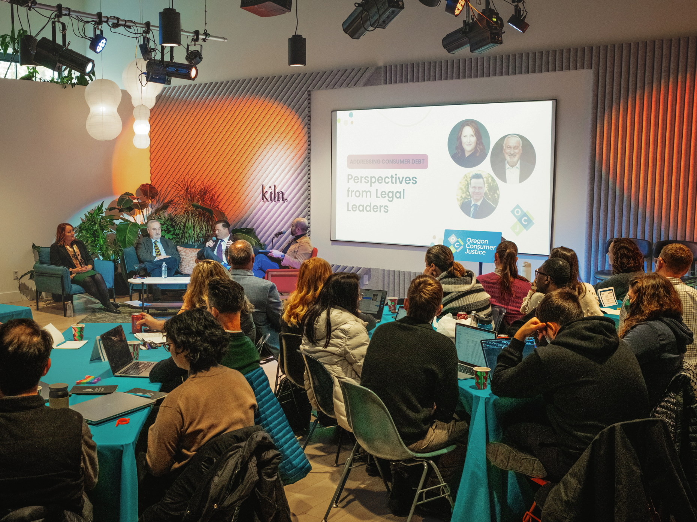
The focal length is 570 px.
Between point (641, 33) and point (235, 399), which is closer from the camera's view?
point (235, 399)

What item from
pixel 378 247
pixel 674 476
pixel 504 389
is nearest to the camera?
pixel 674 476

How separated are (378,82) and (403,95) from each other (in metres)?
0.57

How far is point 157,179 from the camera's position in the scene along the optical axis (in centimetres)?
1063

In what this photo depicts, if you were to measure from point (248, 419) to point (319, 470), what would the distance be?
1.59 m

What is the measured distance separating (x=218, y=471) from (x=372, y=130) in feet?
21.9

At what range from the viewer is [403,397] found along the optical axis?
263 centimetres

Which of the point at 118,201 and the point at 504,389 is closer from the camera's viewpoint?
the point at 504,389

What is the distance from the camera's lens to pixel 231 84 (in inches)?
375

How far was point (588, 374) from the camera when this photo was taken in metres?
2.26

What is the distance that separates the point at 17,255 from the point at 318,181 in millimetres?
5027

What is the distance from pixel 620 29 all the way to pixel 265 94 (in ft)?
16.9

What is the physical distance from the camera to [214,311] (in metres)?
2.76

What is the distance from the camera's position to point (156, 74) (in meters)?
7.54

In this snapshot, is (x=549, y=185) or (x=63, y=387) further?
(x=549, y=185)

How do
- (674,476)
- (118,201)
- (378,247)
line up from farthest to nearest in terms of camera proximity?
(118,201), (378,247), (674,476)

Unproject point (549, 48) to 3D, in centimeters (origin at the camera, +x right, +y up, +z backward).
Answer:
(242, 257, -689)

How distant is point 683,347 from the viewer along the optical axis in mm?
2859

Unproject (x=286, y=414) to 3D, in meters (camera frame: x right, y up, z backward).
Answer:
(-0.43, -1.07, -3.97)

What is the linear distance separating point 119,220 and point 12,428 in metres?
8.77

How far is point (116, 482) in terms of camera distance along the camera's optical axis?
7.12 feet

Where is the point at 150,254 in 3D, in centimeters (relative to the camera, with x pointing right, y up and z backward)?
(-293, 9, -849)

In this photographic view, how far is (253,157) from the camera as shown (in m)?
9.38
